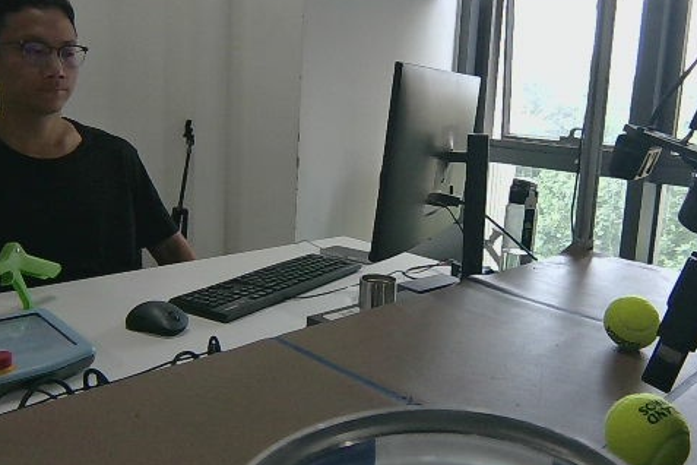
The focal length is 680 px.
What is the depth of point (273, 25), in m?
2.459
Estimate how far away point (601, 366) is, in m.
0.797
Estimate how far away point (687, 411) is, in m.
0.691
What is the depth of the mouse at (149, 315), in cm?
109.9
